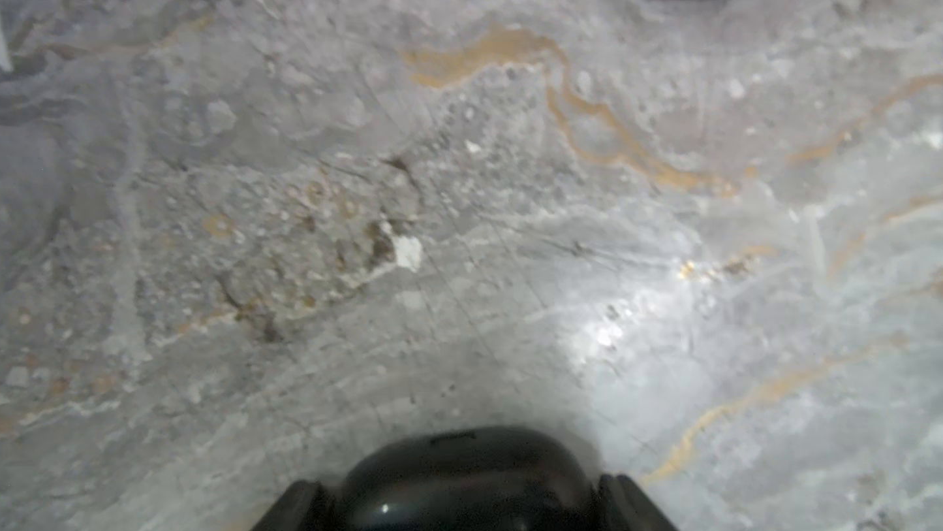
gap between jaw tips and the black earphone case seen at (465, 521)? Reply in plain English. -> The gap between the jaw tips and the black earphone case seen at (465, 521) is about 17mm.
